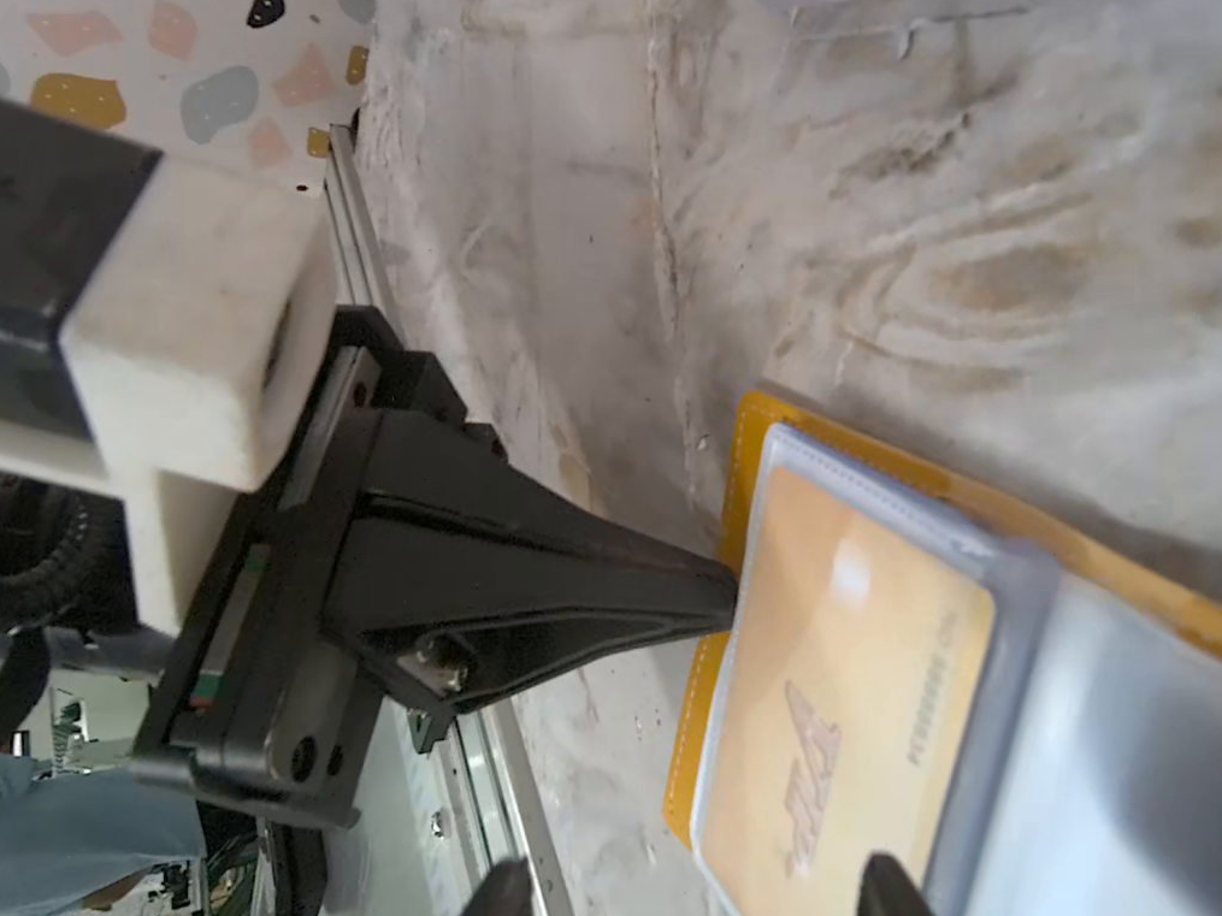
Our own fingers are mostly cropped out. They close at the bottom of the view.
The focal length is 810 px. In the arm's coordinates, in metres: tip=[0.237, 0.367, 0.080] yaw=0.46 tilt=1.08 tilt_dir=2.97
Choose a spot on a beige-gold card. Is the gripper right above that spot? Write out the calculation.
Beige-gold card: pixel (859, 644)
Where the gripper would land: (954, 812)
Error right in the picture ≈ -0.019 m
Error up in the picture ≈ 0.021 m
Picture right, in the arm's axes = (cos(yaw), sin(yaw)) = (cos(0.46), sin(0.46)) = (0.896, 0.444)
Picture up, in the arm's axes = (-sin(yaw), cos(yaw)) = (-0.444, 0.896)
Move = error right · picture right + error up · picture up = -0.019 · (0.896, 0.444) + 0.021 · (-0.444, 0.896) = (-0.026, 0.010) m
Goal = tip + move = (0.237, 0.367) + (-0.026, 0.010) = (0.211, 0.377) m
Distance to move = √((-0.026)² + 0.010²) = 0.028 m
Lined up (within 0.02 m)? 0.028 ≥ 0.02, so no
